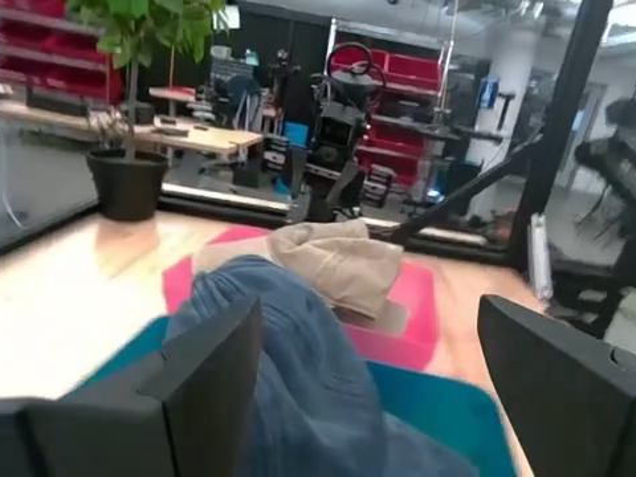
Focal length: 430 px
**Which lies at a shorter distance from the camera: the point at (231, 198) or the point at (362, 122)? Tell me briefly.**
The point at (362, 122) is closest.

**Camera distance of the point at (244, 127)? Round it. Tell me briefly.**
Estimated at 131 inches.

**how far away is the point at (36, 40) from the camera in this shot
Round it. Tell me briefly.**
It's 168 inches away.

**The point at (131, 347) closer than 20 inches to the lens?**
Yes.

